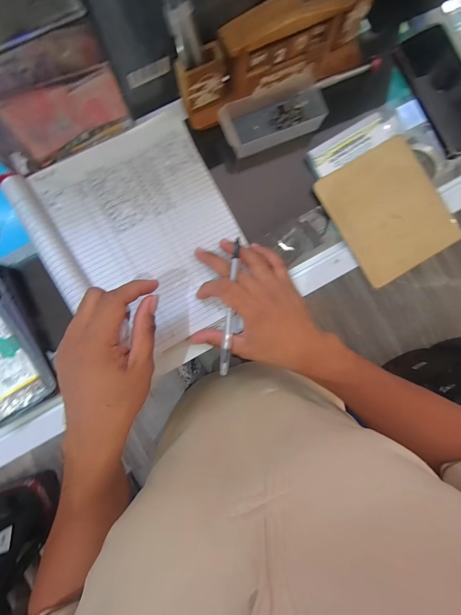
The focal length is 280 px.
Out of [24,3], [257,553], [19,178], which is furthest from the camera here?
[19,178]

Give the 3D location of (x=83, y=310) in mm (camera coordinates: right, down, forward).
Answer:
(-125, 3, 238)

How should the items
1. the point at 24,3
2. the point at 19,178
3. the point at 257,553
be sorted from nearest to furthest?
1. the point at 257,553
2. the point at 24,3
3. the point at 19,178

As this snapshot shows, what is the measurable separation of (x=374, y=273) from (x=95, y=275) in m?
0.339

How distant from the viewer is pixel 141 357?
0.805 feet

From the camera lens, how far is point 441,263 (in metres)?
1.404

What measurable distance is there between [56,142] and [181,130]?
139 millimetres

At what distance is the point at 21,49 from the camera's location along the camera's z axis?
0.221m

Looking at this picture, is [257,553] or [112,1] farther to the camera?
[112,1]

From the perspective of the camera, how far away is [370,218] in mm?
352

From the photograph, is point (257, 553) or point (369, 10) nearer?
point (257, 553)

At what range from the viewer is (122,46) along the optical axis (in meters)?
0.258

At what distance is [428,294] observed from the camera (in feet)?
4.621

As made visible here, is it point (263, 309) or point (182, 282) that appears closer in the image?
point (263, 309)

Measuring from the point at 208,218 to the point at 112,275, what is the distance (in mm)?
133

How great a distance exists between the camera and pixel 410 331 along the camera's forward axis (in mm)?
1429

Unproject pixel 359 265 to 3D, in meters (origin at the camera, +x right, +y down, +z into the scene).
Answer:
(0.164, -0.054, 0.356)

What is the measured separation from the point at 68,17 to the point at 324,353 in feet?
1.180

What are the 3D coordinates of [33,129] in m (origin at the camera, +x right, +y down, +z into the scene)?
(-0.195, -0.177, 0.278)

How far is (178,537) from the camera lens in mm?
188

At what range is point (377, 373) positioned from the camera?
0.321m

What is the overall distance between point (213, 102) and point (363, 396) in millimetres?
385

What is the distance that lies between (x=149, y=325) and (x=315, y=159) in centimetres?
28.9
